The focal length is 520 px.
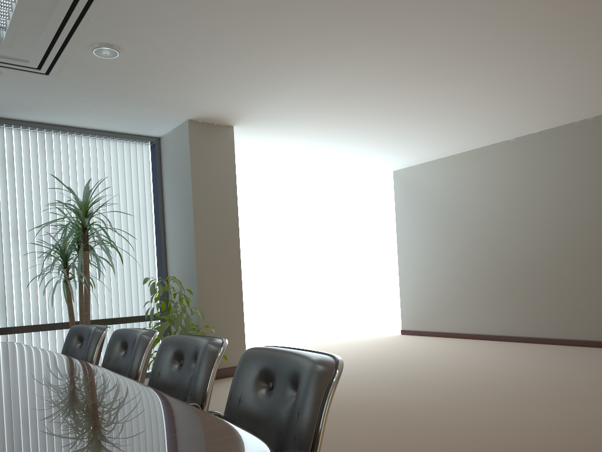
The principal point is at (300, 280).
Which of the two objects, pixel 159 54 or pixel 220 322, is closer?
pixel 159 54

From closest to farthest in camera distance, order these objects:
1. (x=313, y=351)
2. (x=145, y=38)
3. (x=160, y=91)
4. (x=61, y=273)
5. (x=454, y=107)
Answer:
(x=313, y=351)
(x=145, y=38)
(x=160, y=91)
(x=61, y=273)
(x=454, y=107)

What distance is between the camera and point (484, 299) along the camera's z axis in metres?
8.22

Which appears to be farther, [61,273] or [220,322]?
[220,322]

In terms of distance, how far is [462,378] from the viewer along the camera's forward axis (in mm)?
5407

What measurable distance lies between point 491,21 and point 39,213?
4.99m

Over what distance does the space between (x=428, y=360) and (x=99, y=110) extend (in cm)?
485

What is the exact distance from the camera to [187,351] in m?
2.59

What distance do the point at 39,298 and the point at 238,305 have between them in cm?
226

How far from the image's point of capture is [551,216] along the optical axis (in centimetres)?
731

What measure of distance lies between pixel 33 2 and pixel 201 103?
7.20 ft

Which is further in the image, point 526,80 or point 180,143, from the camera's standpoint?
point 180,143

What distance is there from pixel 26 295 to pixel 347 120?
4.26 m

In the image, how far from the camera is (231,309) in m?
6.26

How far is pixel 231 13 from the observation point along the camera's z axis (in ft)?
12.2

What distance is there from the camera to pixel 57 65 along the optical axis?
4.36 meters

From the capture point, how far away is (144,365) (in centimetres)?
302

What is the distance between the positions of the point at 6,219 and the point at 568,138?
23.4 ft

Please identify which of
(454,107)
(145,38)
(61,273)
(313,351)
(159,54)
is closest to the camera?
(313,351)

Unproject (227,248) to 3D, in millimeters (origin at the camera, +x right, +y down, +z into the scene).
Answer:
(-890, -399, 6252)

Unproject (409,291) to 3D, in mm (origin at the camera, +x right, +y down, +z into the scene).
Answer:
(1977, 179, 9450)

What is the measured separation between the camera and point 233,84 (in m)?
5.02

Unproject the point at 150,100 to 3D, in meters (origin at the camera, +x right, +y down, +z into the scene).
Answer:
(-1.55, -1.86, 5.34)
